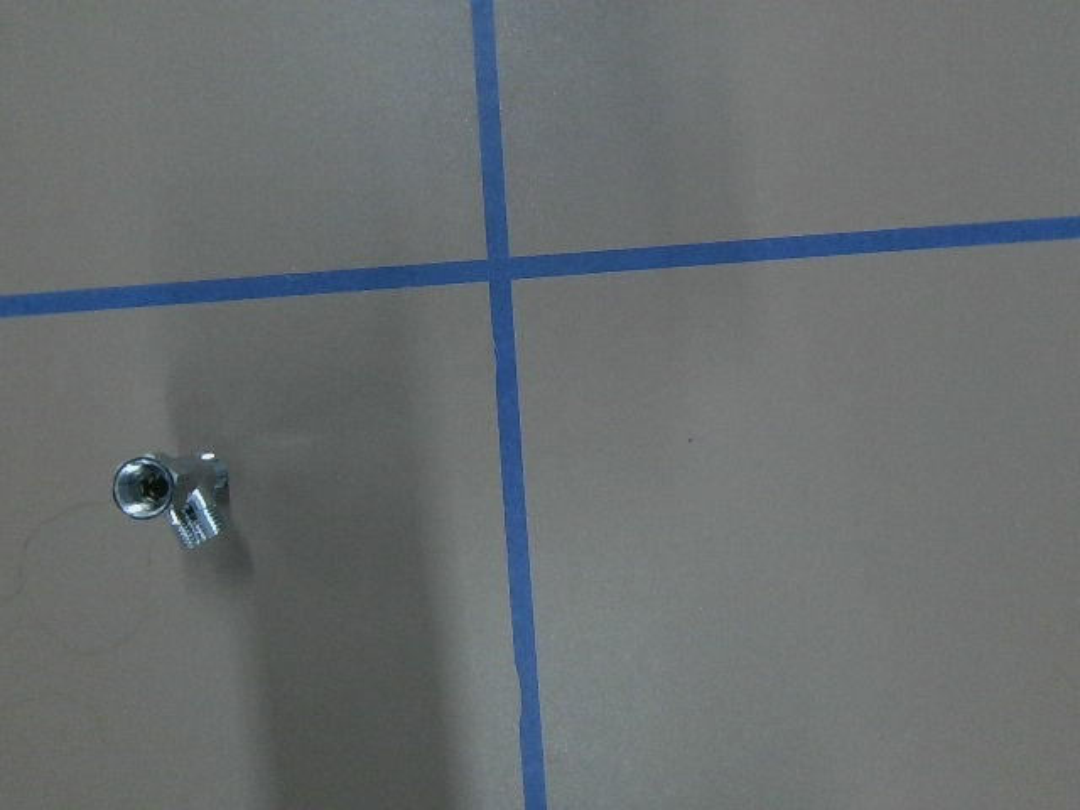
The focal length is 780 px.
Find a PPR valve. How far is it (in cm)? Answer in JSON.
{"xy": [156, 485], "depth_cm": 31.6}
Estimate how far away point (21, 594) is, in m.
0.36
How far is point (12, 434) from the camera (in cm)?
35.9
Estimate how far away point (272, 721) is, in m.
0.36
